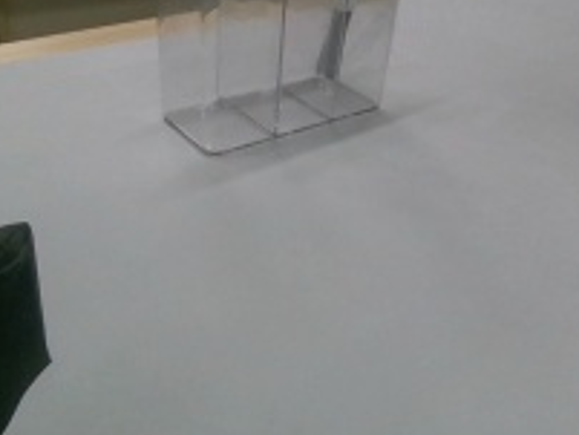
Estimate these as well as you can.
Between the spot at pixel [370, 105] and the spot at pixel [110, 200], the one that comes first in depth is the spot at pixel [110, 200].
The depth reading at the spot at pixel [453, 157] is 0.350 m.
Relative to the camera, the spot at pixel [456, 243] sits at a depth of 0.284 m.
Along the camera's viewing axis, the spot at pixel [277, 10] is 0.306 m out.
